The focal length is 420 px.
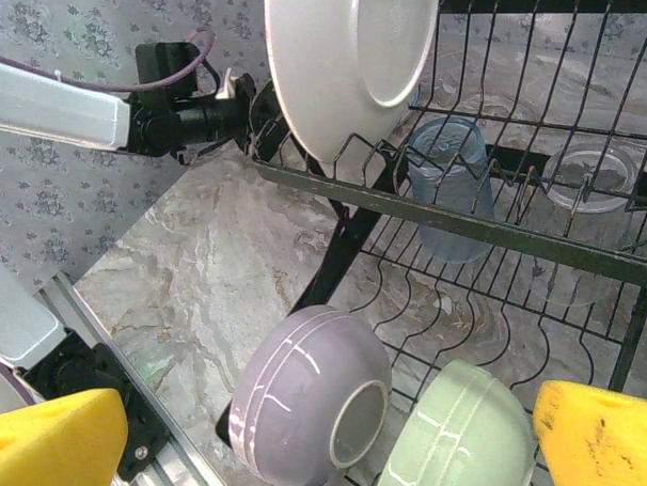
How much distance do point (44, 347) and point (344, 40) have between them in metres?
0.407

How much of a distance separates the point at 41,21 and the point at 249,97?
1.004 ft

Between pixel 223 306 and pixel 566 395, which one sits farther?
pixel 223 306

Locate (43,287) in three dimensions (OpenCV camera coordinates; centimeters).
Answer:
(-48.5, 7.8, 71.6)

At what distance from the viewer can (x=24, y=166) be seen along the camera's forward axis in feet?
2.051

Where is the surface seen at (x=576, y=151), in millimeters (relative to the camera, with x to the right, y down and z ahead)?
(191, -70, 313)

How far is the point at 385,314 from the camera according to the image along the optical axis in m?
0.473

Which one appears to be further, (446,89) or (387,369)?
(446,89)

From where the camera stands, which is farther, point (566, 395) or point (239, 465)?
point (239, 465)

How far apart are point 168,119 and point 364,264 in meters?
0.292

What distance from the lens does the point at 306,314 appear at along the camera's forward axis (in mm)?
336

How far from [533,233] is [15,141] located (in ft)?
2.292

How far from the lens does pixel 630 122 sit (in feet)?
1.641

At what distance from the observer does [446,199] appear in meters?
0.370

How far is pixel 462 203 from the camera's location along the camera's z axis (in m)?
0.372

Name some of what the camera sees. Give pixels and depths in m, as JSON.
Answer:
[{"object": "dish rack", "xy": [494, 233], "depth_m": 0.214}]

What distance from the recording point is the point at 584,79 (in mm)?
559

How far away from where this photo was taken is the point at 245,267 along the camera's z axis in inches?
22.98
